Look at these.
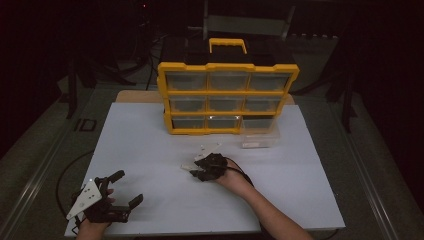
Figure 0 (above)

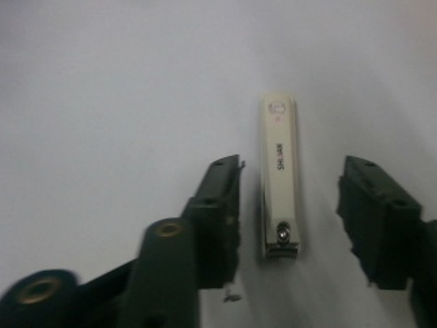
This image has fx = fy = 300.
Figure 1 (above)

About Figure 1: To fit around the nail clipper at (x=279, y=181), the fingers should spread 1.3 centimetres.
